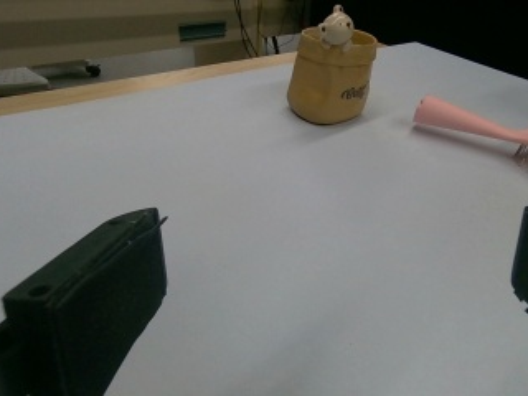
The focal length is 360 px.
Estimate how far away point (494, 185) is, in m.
0.31
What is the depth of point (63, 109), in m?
0.34
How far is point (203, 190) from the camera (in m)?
0.26
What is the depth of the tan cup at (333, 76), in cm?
35.5
